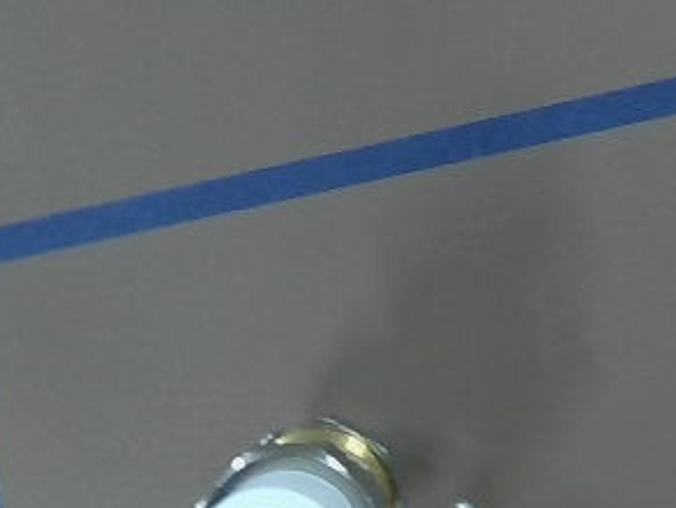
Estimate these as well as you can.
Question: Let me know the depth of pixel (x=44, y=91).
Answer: 32 centimeters

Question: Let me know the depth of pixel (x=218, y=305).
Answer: 31 centimeters

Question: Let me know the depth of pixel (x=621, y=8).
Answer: 30 centimeters

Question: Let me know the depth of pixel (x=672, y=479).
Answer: 29 centimeters

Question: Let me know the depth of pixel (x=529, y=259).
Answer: 30 centimeters

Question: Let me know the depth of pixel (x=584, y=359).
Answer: 30 centimeters

